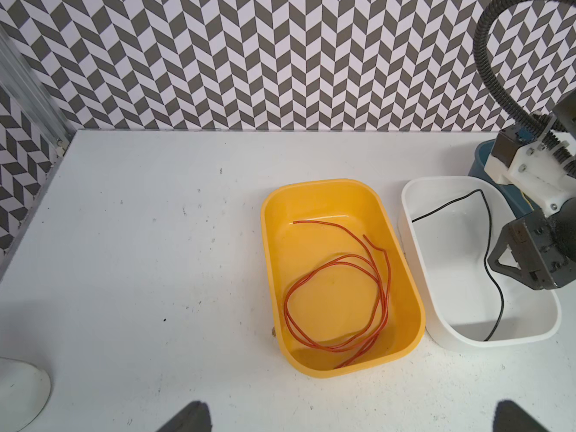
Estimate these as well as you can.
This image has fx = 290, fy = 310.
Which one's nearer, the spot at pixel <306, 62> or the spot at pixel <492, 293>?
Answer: the spot at pixel <492, 293>
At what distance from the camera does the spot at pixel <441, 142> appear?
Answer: 61.5 cm
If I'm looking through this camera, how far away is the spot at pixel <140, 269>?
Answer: 42.4 cm
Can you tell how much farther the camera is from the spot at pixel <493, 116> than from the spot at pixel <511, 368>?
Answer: 29.6 cm
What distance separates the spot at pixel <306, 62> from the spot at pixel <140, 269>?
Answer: 42.6 cm
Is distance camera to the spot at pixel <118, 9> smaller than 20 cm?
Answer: no
